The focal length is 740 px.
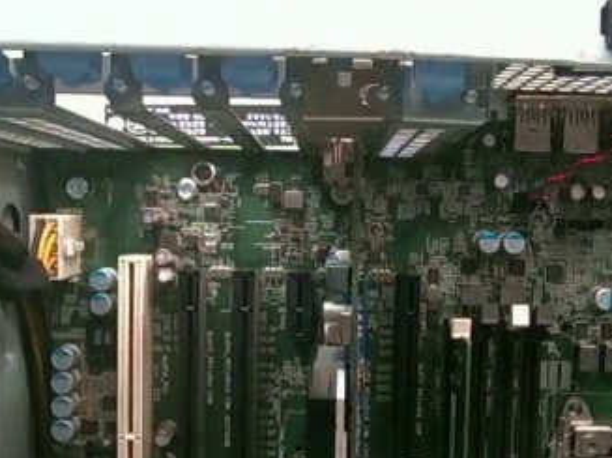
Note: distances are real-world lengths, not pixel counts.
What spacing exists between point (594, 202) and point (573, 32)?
161 millimetres

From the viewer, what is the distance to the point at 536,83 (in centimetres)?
23.2

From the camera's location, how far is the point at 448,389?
0.278 m

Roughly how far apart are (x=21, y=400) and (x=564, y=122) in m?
0.225

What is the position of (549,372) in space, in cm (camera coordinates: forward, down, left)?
(27.9, 5.6, -9.5)

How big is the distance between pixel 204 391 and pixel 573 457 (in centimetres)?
14.5

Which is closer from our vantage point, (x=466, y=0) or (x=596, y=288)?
(x=466, y=0)

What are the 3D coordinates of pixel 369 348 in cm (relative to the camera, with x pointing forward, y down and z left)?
(28.2, 4.6, -2.5)

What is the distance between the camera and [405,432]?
0.916 ft

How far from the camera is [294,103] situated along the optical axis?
0.172 metres

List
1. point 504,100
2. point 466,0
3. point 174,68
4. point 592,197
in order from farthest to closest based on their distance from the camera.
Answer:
point 592,197, point 504,100, point 174,68, point 466,0

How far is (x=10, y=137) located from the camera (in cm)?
23.6

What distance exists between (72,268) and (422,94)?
0.524 ft

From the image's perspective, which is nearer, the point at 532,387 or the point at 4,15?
the point at 4,15

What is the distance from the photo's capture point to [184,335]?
11.07 inches

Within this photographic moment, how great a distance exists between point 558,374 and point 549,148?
3.46 inches

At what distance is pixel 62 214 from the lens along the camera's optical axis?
0.939 ft

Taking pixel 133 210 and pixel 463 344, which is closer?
pixel 463 344

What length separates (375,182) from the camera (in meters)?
0.282

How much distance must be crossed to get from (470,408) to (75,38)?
0.672 feet

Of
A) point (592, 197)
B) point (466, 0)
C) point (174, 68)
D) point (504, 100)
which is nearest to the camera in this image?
point (466, 0)

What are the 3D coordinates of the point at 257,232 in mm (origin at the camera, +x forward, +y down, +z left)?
(284, 2, 18)

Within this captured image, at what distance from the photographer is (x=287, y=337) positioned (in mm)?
283
